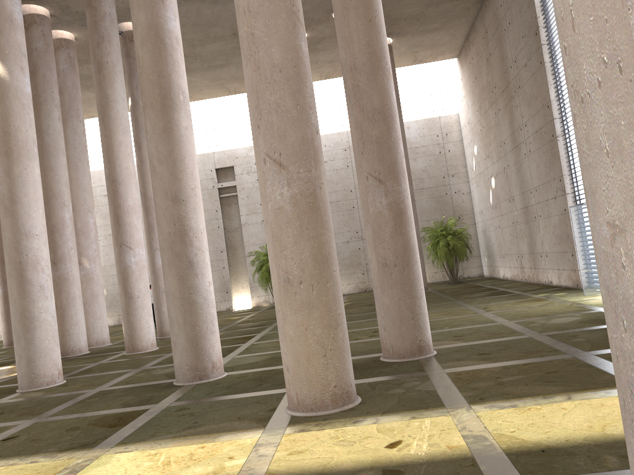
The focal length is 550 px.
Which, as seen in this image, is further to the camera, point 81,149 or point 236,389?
point 81,149

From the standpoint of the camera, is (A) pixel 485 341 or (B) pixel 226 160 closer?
(A) pixel 485 341

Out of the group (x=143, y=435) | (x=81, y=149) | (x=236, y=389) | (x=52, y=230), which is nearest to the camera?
(x=143, y=435)

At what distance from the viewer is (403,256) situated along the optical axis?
8.38 m

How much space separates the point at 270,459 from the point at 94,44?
1355 centimetres

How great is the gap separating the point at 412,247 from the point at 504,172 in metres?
13.8

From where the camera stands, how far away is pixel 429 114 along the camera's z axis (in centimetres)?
2759

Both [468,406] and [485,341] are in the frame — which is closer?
[468,406]

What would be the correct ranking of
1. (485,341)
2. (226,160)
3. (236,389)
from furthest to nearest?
(226,160) > (485,341) > (236,389)

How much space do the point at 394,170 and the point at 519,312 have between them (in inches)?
215

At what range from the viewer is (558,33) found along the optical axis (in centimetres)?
241

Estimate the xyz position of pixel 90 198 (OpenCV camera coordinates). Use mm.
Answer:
(-7503, -1304, 18205)

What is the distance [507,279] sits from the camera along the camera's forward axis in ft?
74.2

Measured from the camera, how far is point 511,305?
533 inches

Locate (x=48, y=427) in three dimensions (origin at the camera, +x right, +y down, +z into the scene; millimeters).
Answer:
(-3493, 2470, 7145)

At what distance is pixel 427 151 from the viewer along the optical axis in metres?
27.5

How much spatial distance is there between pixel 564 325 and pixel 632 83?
8388 millimetres

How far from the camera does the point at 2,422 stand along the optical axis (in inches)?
310

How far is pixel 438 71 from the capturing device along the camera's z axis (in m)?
27.8

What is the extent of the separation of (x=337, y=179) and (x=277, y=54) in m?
21.7

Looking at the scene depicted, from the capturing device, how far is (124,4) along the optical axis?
673 inches

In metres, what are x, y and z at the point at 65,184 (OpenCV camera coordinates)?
(-7.53, -1.58, 16.43)

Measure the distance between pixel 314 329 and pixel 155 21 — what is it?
20.3ft
